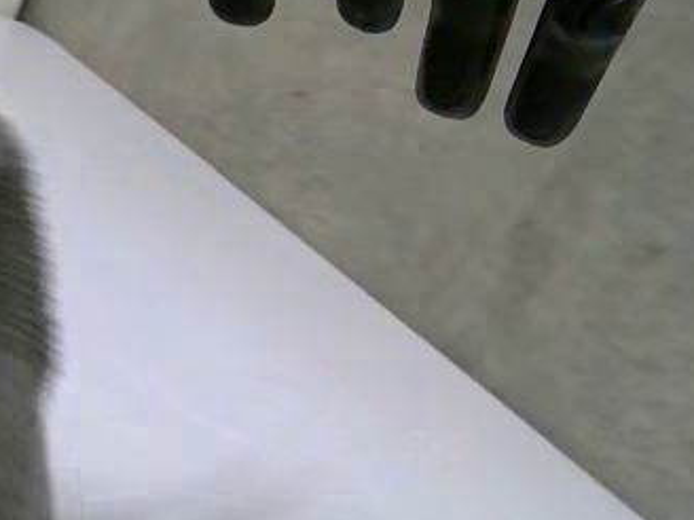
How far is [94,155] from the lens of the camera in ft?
2.182

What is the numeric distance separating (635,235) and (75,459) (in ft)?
1.358

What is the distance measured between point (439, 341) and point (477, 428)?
0.097 meters

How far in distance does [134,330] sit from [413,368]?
0.756ft

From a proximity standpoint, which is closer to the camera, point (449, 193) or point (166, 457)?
point (166, 457)

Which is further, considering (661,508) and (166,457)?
(661,508)

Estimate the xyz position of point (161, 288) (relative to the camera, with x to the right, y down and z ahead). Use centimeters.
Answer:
(-12.1, 1.9, 53.6)

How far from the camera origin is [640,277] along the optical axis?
0.609 m

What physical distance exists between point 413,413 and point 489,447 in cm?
6.0

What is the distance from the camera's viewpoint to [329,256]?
0.724 m

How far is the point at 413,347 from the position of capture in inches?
25.98

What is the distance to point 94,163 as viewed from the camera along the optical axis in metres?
0.648

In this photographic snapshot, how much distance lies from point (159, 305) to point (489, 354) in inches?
10.66

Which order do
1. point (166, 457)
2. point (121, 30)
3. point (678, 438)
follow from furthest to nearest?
point (121, 30) → point (678, 438) → point (166, 457)

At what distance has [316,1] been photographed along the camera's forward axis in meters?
0.721

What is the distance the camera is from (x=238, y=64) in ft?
2.499

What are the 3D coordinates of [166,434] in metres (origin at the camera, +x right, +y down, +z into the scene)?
(-0.092, 0.090, 0.416)

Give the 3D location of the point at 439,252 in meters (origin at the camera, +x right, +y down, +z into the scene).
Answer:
(0.070, -0.005, 0.678)

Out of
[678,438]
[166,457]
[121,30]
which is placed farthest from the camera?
[121,30]

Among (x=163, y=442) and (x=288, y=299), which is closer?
(x=163, y=442)

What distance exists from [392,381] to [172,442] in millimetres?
215

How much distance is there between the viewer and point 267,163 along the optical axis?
0.752 meters

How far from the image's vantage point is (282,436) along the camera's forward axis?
0.465 metres
